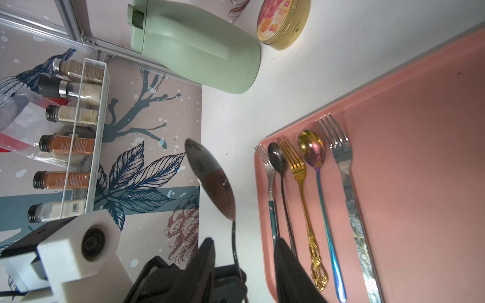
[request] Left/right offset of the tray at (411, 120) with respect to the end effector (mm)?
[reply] It's 170 mm right.
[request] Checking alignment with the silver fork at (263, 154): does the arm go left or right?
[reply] I'm going with right.
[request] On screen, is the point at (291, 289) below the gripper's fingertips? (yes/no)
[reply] Yes.
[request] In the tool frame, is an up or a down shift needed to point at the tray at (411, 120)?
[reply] For pointing at the tray at (411, 120), the required vertical shift in the gripper's own frame is up.
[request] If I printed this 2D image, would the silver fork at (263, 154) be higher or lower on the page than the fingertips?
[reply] The silver fork at (263, 154) is higher in the 2D image.
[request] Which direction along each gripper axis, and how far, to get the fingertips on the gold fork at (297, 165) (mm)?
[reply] The gripper should go 86 mm right, 58 mm down and 176 mm forward.
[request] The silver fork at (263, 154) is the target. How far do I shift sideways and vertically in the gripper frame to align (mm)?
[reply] Shift 40 mm right and 77 mm down.
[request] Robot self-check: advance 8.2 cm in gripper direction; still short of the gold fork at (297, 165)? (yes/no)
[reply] Yes
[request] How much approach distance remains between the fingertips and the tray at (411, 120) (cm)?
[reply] 10.6 cm from the fingertips.
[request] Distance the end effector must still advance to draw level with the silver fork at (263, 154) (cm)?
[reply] 25.1 cm in the pointing direction.
